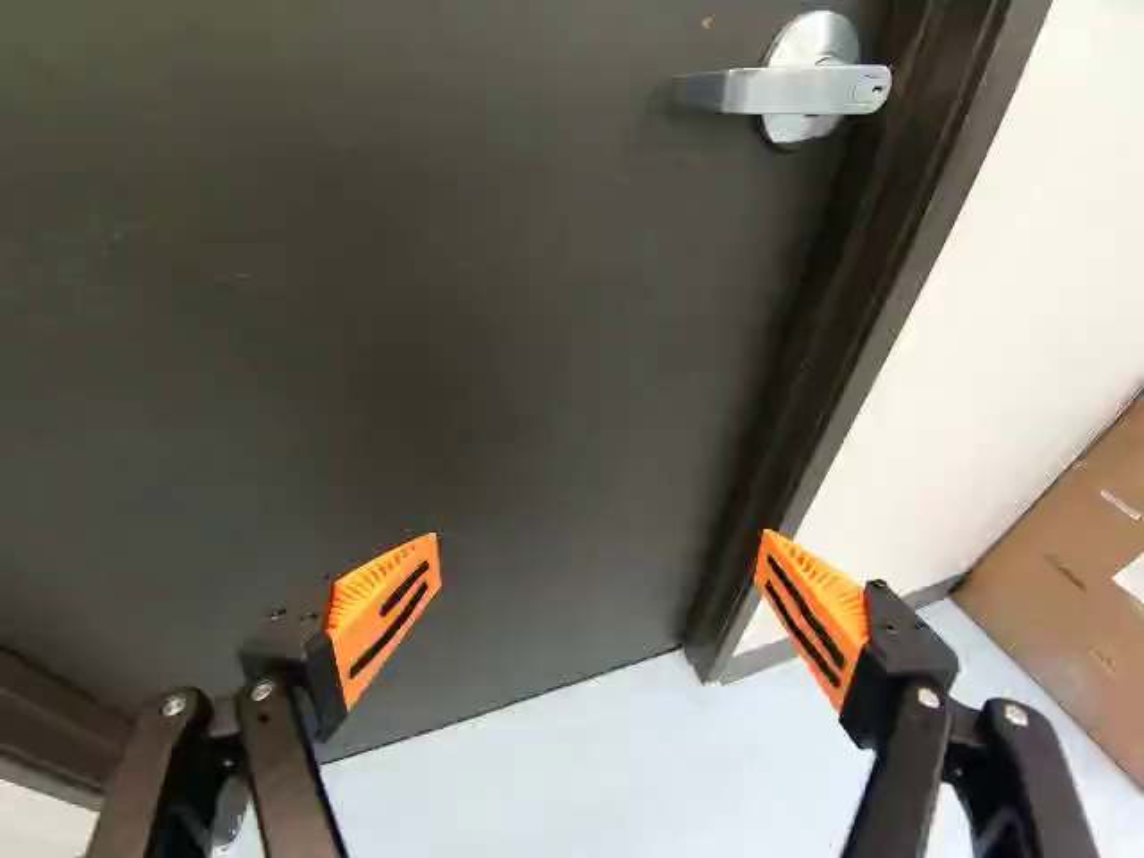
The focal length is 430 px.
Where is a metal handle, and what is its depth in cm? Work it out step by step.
Pixel: (819, 90)
Opposite edges: (676, 90), (889, 90)
Size in the image = 889 − 676 = 213 px
Physical size ≈ 13.8 cm
Distance = focal length × physical size ÷ size in the image = 430 × 13.8 ÷ 213 = 27.9 cm
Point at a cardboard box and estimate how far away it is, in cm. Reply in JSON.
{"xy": [1055, 590], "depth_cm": 82.6}
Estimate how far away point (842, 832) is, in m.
0.691
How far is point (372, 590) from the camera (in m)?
0.139
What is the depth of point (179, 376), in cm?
31.8
